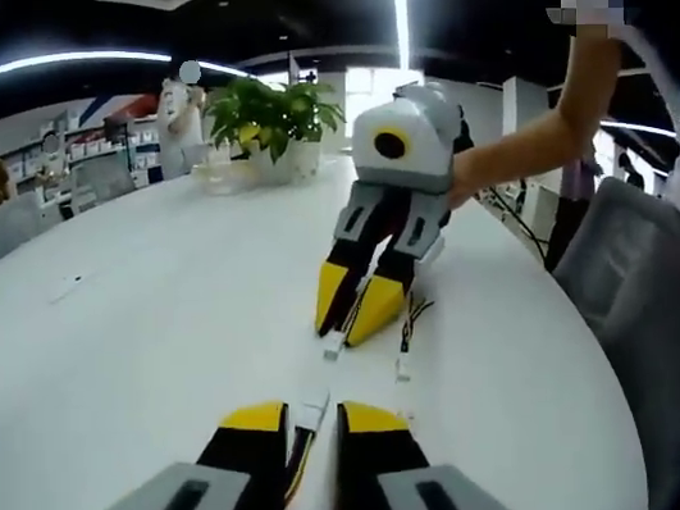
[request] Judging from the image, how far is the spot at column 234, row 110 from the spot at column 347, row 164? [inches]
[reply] 28.2 in.
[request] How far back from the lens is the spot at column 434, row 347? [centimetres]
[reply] 17.2 cm.
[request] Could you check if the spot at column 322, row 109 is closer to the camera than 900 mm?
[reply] Yep.
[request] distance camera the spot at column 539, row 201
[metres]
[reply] 2.885 m.
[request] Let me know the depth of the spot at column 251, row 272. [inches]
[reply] 10.1 in.
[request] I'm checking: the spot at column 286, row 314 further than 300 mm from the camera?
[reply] Nope.
